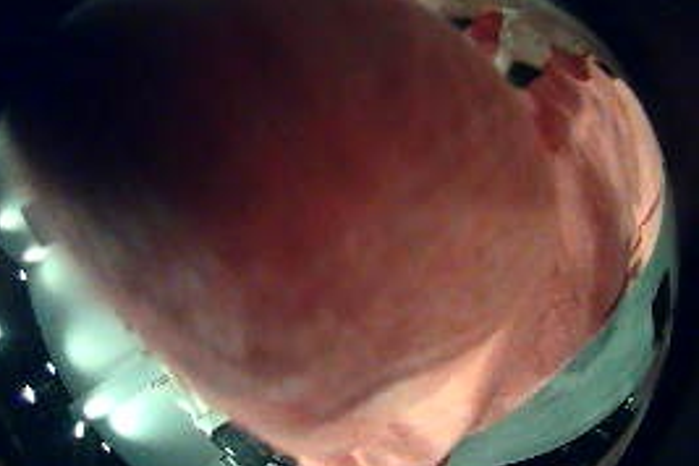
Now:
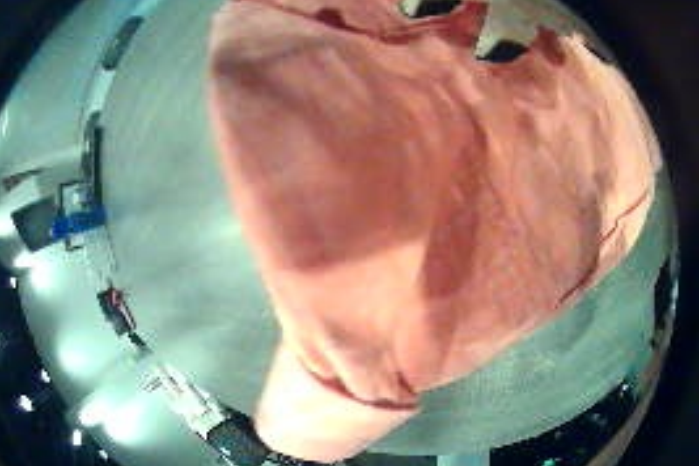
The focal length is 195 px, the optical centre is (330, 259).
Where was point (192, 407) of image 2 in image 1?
[198, 405]
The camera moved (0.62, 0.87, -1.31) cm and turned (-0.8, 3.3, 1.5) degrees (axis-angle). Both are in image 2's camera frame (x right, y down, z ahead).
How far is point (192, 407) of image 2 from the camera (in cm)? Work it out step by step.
In image 1: (198, 405)
Lens distortion: too large to triangulate
Estimated depth ≈ 156.4 cm
